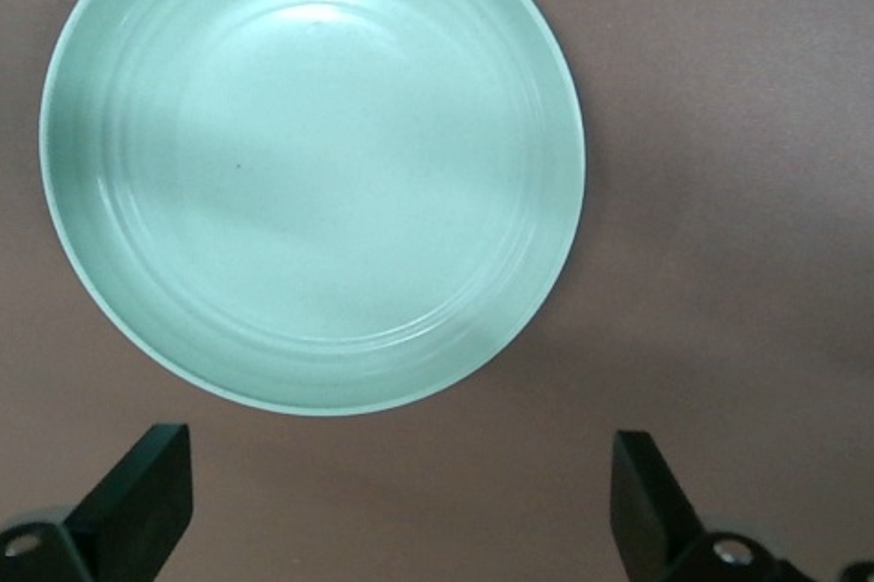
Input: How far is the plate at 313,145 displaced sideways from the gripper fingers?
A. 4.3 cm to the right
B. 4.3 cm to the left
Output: B
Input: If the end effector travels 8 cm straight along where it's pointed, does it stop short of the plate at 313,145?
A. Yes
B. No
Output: A
